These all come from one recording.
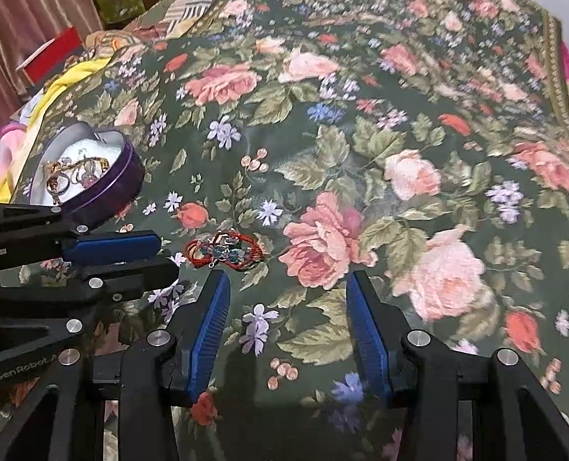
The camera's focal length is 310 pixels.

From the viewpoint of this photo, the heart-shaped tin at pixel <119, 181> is 199 millimeters away.
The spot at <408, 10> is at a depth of 421 millimeters.
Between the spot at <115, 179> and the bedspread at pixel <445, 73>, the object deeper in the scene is the bedspread at pixel <445, 73>.
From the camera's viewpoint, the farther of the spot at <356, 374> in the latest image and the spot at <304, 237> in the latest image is the spot at <304, 237> in the latest image.
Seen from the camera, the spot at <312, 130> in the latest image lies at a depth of 198 millimeters.
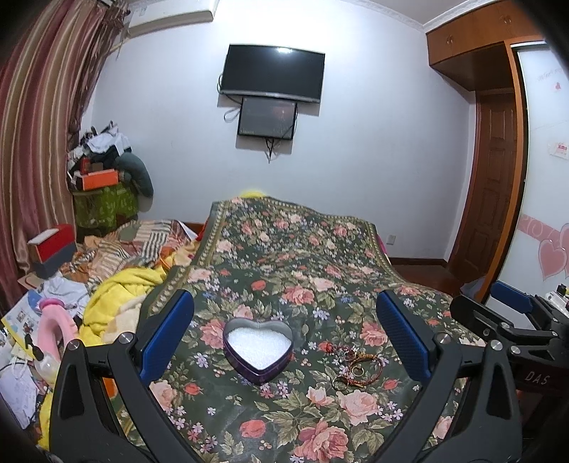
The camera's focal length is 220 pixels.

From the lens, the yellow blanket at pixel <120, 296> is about 371 millimeters away.
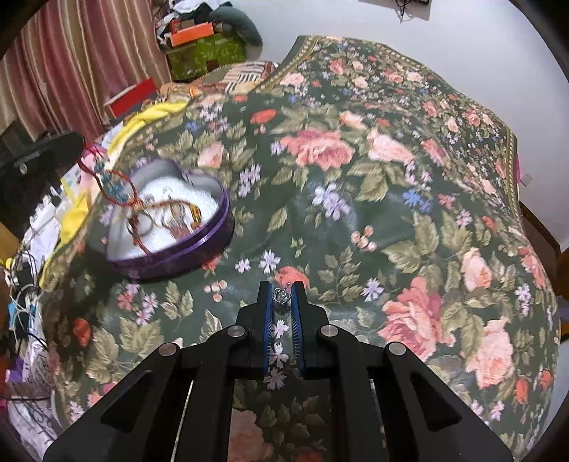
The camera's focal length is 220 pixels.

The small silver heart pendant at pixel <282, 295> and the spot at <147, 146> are 247 millimeters apart.
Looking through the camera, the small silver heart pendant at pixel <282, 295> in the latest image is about 135 millimeters away.
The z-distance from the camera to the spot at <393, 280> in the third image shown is 131 millimeters.
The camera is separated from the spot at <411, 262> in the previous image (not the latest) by 1993 millimeters.
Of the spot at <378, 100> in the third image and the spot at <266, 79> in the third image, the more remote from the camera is the spot at <266, 79> in the third image.
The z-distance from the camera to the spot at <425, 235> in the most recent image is 133 millimeters.
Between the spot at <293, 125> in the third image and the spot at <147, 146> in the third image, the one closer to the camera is the spot at <293, 125> in the third image.
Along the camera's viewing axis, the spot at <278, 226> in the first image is 187 millimeters out.
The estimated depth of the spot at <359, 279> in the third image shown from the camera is 135 millimeters.
